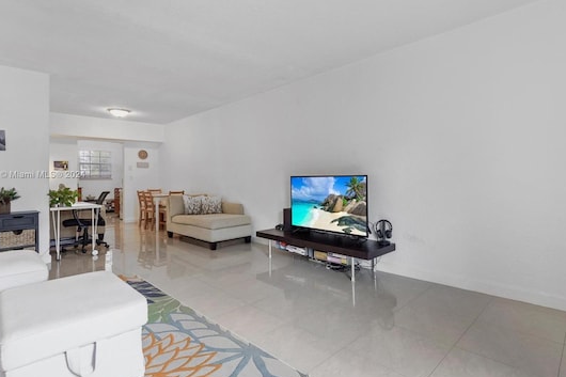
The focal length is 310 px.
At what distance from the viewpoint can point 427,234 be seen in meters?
3.50

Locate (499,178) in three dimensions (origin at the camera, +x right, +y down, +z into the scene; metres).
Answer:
(2.11, -0.10, 2.98)

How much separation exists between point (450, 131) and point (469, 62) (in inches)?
28.5

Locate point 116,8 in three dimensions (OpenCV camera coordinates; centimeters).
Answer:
(-148, -162, 276)

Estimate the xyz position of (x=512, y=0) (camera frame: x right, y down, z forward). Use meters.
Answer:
(2.05, -1.68, 2.66)

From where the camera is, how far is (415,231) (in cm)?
360

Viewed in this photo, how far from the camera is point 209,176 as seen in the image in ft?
22.8

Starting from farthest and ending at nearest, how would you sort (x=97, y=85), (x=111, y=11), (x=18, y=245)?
1. (x=97, y=85)
2. (x=18, y=245)
3. (x=111, y=11)

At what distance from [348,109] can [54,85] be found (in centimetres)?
463

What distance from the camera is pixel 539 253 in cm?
279

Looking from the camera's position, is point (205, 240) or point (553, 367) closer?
point (553, 367)

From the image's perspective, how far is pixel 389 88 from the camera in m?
3.77

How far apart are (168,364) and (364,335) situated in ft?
4.54

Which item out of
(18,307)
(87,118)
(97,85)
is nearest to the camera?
(18,307)

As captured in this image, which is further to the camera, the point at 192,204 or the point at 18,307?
the point at 192,204

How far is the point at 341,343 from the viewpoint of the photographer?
228cm

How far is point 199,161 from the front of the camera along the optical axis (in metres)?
7.31

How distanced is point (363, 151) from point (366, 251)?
1412 millimetres

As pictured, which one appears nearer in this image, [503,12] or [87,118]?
[503,12]

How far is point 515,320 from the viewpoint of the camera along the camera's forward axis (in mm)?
2554

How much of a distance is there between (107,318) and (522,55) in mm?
3900

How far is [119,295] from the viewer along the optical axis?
198 centimetres

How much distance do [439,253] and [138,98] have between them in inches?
221
